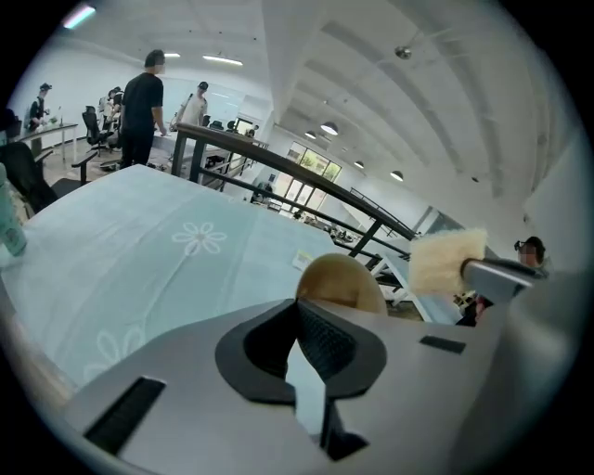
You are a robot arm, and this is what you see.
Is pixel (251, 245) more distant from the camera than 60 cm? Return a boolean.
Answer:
false
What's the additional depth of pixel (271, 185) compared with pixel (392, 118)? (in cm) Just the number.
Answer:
411.2
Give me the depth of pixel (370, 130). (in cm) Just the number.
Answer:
407.9
